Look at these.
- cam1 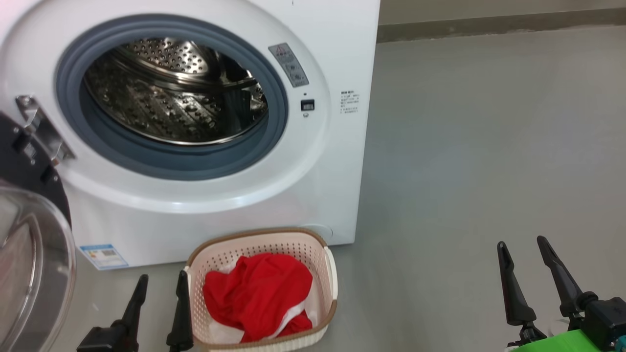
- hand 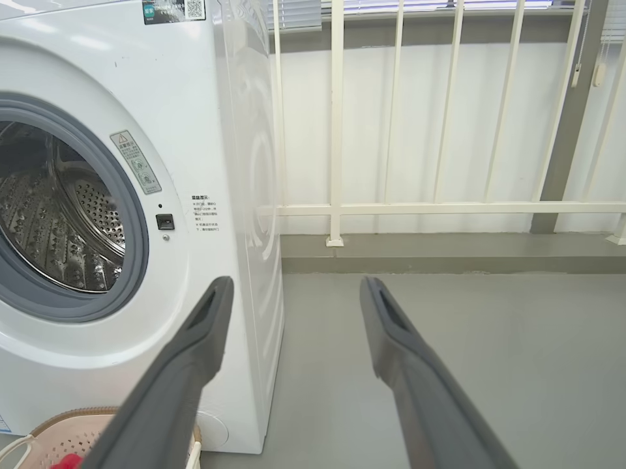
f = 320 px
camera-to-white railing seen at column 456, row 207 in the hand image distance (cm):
138
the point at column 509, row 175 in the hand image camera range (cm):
143
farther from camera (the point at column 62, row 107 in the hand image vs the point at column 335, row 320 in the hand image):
point at column 335, row 320 in the hand image
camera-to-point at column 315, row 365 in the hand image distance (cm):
83
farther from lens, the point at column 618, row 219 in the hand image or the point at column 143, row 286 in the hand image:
point at column 618, row 219 in the hand image
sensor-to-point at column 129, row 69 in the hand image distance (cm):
35
